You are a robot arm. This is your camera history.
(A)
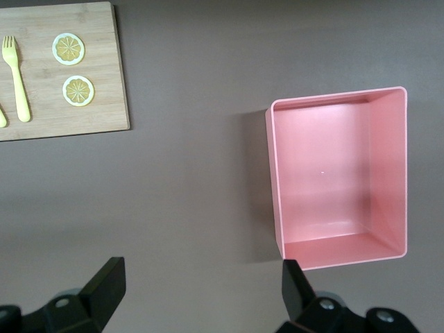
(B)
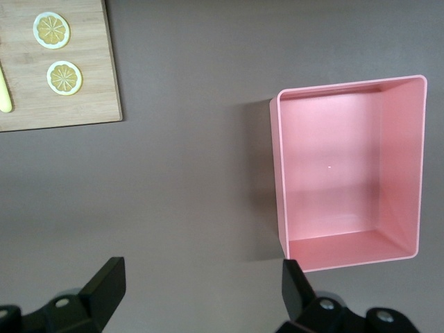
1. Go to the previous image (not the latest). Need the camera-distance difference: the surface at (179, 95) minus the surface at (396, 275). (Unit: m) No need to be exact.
-0.08
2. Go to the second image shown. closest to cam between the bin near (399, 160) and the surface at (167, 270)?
bin near (399, 160)
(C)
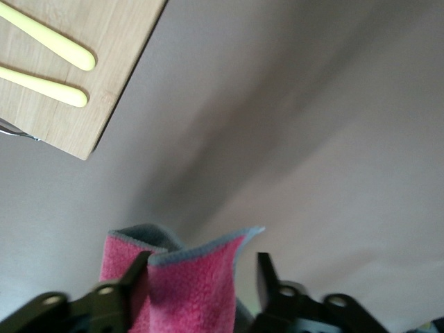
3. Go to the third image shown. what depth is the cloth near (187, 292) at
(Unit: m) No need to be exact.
0.14
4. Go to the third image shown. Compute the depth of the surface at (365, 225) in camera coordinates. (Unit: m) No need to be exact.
0.46
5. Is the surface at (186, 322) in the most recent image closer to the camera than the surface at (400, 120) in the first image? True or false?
true
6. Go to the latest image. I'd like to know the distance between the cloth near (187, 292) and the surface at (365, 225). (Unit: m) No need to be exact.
0.41
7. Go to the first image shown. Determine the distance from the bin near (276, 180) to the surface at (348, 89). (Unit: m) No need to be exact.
0.26
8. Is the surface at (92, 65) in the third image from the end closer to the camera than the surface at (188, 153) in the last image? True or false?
false
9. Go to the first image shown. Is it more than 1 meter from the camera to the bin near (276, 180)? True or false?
false
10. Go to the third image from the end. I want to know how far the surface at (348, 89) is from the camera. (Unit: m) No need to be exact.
0.56
